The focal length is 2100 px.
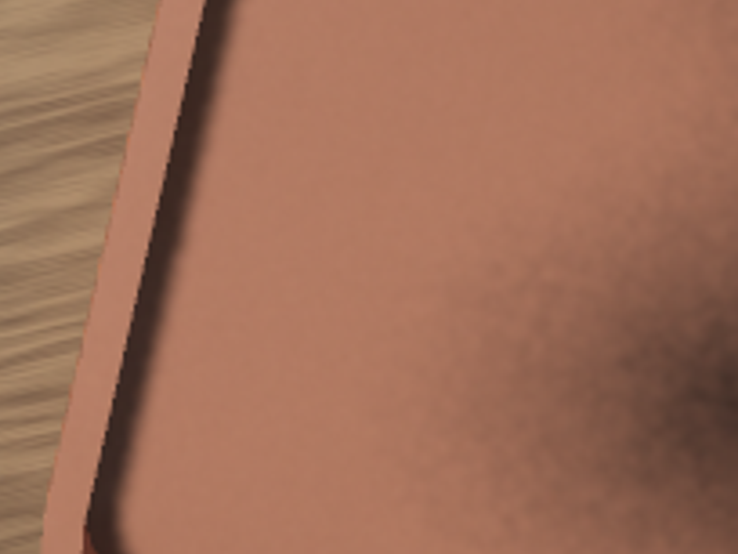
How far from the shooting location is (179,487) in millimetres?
327

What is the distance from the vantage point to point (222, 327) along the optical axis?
1.059 ft

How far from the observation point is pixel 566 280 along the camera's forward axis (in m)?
0.327

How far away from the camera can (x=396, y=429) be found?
32.9 cm

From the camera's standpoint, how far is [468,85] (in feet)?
1.051

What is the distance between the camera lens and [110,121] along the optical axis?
0.318 m

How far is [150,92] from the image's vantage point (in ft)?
0.978

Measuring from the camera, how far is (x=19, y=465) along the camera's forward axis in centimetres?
32.6

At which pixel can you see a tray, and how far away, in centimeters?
(591, 150), 32.4 centimeters
